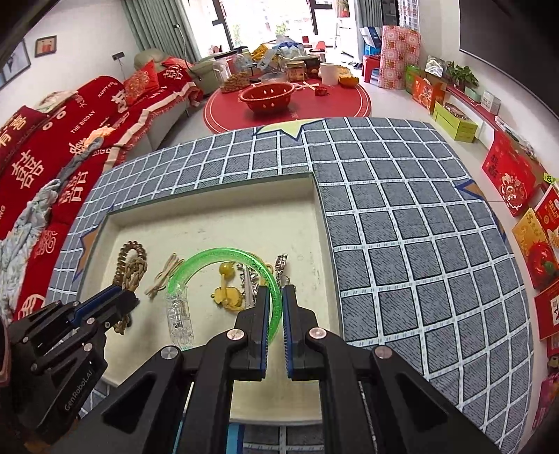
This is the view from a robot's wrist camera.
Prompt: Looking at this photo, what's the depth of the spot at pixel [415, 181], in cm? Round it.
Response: ~22cm

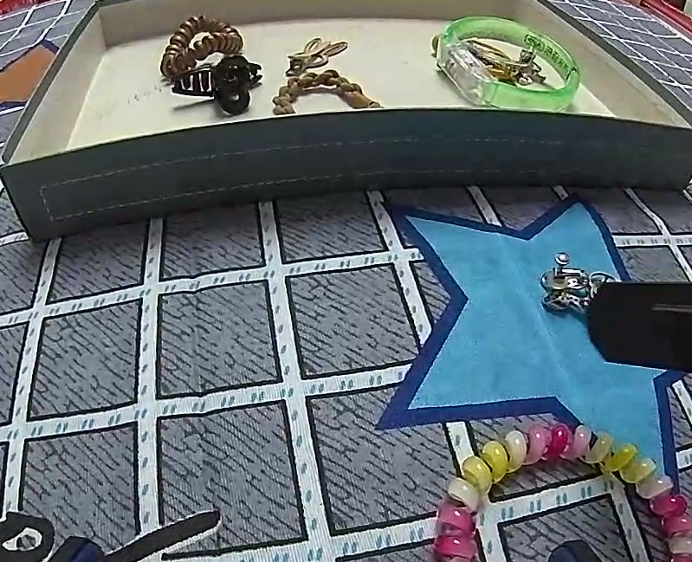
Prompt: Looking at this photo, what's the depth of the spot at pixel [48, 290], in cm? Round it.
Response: ~16cm

